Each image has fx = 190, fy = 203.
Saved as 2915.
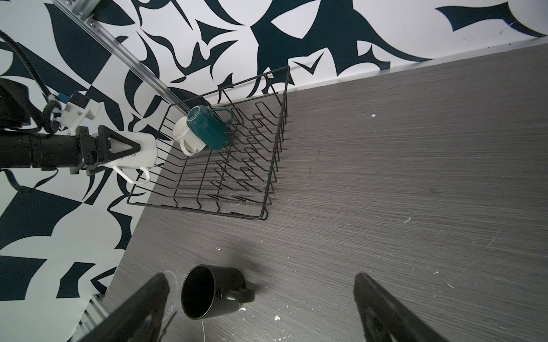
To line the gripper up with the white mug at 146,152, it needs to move 0.272 m to the left.
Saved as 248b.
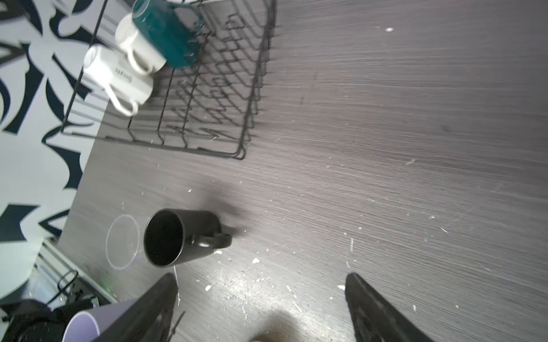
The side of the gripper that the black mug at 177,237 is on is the left.
